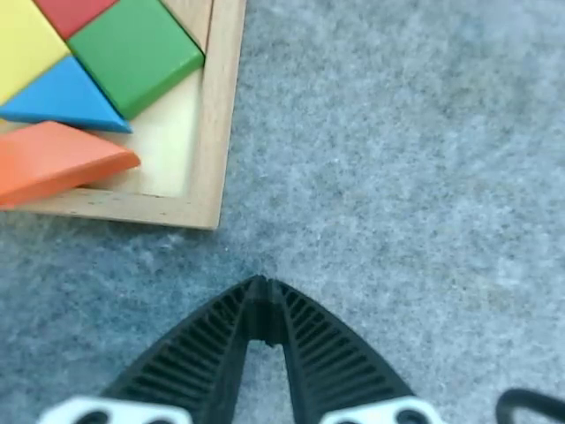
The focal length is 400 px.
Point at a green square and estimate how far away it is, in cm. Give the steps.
Position in the image: (133, 49)
Edge pixels: (95, 82), (176, 21)
Apparent size = √((176 - 95)² + (82 - 21)²) = 101 px
Actual size ≈ 3.5 cm
Distance from the camera = focal length × actual size / apparent size = 400 × 3.5 / 101 = 13.9 cm
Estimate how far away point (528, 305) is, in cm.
13.1
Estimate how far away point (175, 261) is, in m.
0.14
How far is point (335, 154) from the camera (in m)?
0.14
